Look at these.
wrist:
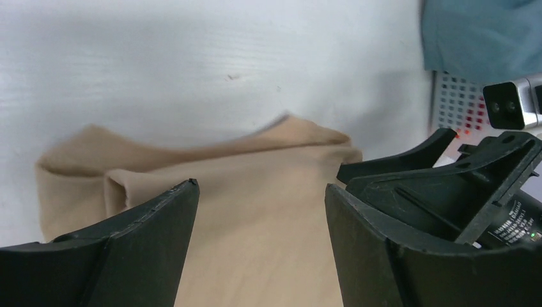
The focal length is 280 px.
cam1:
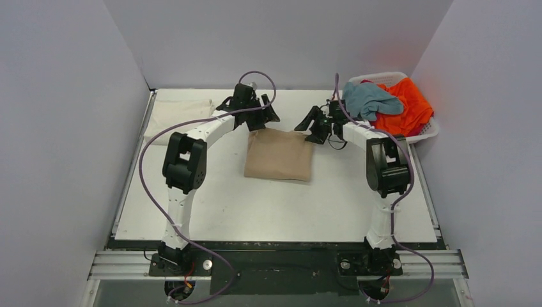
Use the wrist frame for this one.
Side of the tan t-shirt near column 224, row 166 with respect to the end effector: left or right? left
